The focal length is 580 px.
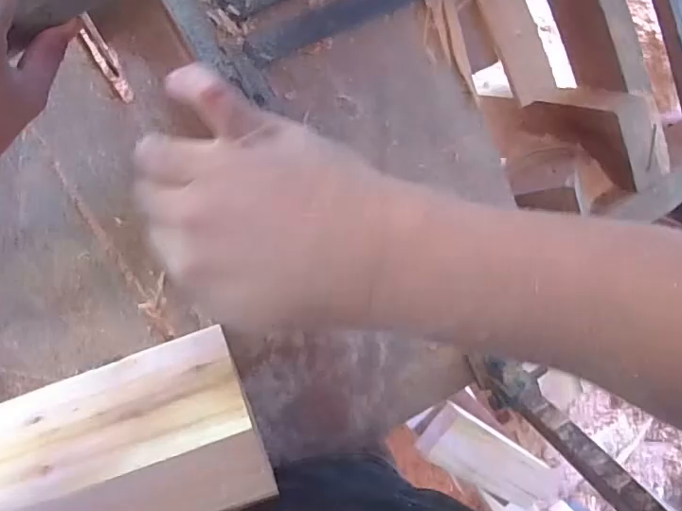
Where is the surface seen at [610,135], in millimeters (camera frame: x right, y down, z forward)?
(309, -146, 608)

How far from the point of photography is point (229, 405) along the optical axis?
0.327 metres

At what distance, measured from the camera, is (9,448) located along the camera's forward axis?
33.0cm

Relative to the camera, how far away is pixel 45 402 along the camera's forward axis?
37.8 centimetres

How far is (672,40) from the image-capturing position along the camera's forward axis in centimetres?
62.3

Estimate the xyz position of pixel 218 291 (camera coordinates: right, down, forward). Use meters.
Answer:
(-0.054, 0.016, 0.255)

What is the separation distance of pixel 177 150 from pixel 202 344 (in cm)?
18.6

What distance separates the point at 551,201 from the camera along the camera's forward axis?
0.579 metres

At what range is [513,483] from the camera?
137.4 cm

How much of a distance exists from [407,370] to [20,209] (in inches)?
13.55

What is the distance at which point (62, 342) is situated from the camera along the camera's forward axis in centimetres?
39.7

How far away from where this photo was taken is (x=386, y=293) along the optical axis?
0.242m

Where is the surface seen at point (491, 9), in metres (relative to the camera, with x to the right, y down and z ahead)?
(0.125, -0.202, 0.433)

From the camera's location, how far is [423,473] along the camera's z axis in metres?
1.647
